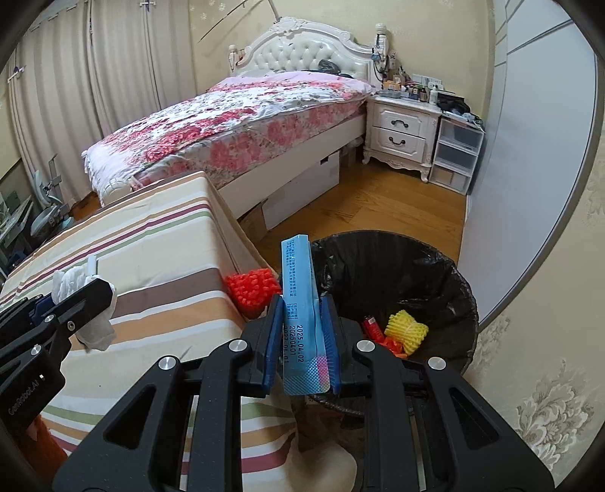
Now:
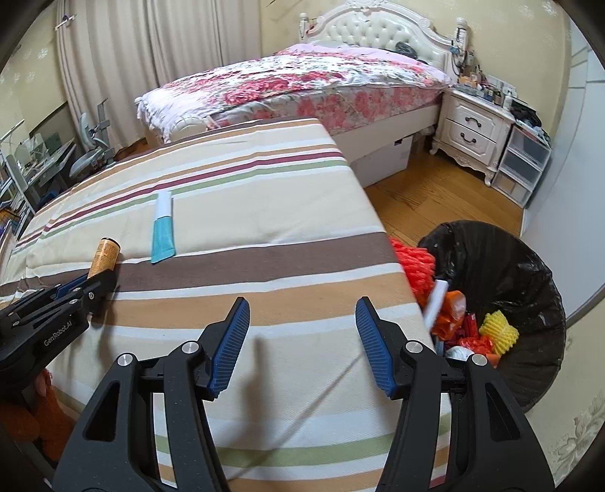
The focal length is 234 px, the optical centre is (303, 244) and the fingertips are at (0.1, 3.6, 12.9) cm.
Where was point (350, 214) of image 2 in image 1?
[194, 258]
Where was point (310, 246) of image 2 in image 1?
[166, 286]
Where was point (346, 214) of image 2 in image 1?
[192, 259]
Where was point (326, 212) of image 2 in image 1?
[181, 258]
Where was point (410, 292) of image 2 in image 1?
[223, 311]
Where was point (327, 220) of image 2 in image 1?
[182, 263]
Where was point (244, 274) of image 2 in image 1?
[129, 309]
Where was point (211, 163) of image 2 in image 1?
[121, 228]
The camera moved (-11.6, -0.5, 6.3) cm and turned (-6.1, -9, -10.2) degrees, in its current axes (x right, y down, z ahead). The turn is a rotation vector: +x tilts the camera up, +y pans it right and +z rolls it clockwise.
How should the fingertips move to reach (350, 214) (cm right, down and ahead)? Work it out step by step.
In image 1: (194, 258)
Lens distortion: too large to triangulate
Depth ≈ 18.5 cm
Right of the camera = (x - centre x) × depth / focal length = (350 - 303) × 18.5 / 234 = 3.7 cm
Down from the camera = (y - centre y) × depth / focal length = (214 - 244) × 18.5 / 234 = -2.4 cm
From the fingertips = (right, down, depth) - fingertips = (3.7, -2.4, 18.5) - (0.1, 3.6, 12.9) = (3.6, -6.0, 5.6) cm
Would the fingertips close on that exact spot? no
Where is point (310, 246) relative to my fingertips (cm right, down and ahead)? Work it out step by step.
In image 1: (166, 286)
Lens distortion: too large to triangulate
Depth ≈ 16.6 cm
Right of the camera = (x - centre x) × depth / focal length = (310 - 303) × 16.6 / 234 = 0.5 cm
Down from the camera = (y - centre y) × depth / focal length = (246 - 244) × 16.6 / 234 = 0.1 cm
From the fingertips = (right, down, depth) - fingertips = (0.5, 0.1, 16.6) - (0.1, 3.6, 12.9) = (0.4, -3.5, 3.7) cm
Would the fingertips close on that exact spot? no
